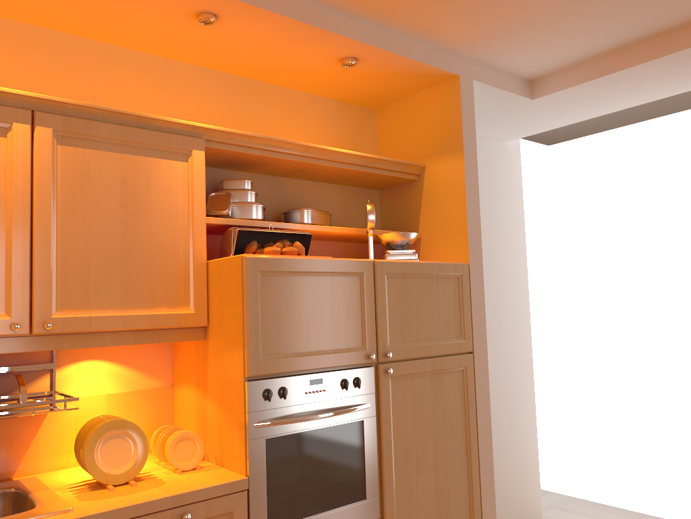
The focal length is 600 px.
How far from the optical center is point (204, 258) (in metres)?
2.24

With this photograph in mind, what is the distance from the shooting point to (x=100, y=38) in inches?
93.1

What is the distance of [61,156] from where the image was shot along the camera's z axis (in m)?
1.96

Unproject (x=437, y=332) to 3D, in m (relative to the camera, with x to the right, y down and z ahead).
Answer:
(0.41, 0.32, 2.64)

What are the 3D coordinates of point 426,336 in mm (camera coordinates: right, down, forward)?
(349, 335, 2592)

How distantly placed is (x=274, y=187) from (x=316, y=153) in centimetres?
34

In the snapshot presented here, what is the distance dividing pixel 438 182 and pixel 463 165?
0.17 meters

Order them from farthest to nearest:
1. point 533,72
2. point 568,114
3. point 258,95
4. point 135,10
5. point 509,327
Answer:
point 509,327 > point 568,114 > point 533,72 > point 258,95 > point 135,10

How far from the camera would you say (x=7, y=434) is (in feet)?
6.80

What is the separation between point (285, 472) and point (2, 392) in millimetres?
1020

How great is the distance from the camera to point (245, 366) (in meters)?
2.03

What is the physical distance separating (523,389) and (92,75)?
3155 mm

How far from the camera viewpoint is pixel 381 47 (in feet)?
8.38

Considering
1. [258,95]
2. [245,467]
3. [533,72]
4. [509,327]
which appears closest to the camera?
[245,467]

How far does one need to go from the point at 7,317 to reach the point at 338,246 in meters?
1.63

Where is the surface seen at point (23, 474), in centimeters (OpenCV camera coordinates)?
(-113, 75, 209)

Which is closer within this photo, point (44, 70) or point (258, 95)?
point (44, 70)

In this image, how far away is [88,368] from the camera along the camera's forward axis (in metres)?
2.26

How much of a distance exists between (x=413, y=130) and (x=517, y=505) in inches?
97.5

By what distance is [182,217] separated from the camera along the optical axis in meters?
2.21

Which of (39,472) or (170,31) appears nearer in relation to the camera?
(39,472)

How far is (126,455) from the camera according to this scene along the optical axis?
1979mm

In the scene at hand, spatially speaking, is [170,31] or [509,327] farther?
[509,327]
